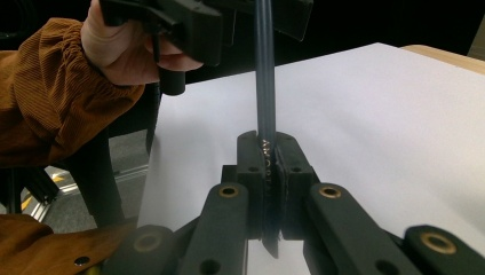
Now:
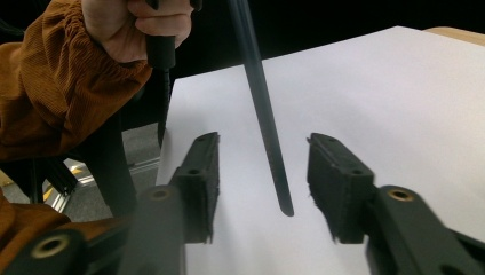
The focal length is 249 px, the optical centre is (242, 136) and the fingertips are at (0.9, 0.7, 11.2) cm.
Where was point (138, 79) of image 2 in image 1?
[132, 97]
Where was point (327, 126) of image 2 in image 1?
[313, 137]
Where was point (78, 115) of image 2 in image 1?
[71, 131]
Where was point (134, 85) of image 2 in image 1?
[127, 102]
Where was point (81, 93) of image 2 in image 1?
[76, 112]
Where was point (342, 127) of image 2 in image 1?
[325, 139]
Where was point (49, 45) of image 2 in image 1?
[46, 64]
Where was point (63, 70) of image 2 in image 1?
[59, 90]
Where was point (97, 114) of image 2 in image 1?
[90, 130]
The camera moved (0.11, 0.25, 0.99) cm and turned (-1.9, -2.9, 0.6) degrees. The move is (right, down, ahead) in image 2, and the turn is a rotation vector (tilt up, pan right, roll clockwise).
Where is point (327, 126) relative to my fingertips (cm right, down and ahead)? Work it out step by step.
Same point in image 1: (313, 137)
Lens distortion: small
Without the rotation = (313, 137) rotated by (1.9, 2.9, -0.6) degrees = (327, 128)
Disparity in y = 128 - 126 = 2 px, too small to triangulate
Estimated depth ≈ 29.5 cm
Right of the camera = (x - centre x) * depth / focal length = (327 - 242) * 29.5 / 249 = 10.1 cm
Down from the camera = (y - centre y) * depth / focal length = (126 - 136) * 29.5 / 249 = -1.2 cm
Offset = (right, down, depth) - fingertips = (10.1, -1.2, 29.5) - (0.9, 0.7, 11.2) = (9.2, -1.9, 18.3) cm
Between the fingers? no
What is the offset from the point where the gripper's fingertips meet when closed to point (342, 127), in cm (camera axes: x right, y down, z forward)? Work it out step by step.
Same point in image 1: (325, 139)
Lens distortion: small
Without the rotation = (325, 139) rotated by (1.9, 2.9, -0.6) degrees = (339, 130)
Disparity in x = 339 - 342 = -3 px, too small to triangulate
Estimated depth ≈ 28.9 cm
Right of the camera = (x - centre x) * depth / focal length = (342 - 242) * 28.9 / 249 = 11.6 cm
Down from the camera = (y - centre y) * depth / focal length = (127 - 136) * 28.9 / 249 = -1.0 cm
Offset = (right, down, depth) - fingertips = (11.6, -1.0, 28.9) - (0.9, 0.7, 11.2) = (10.7, -1.7, 17.7) cm
Between the fingers? no
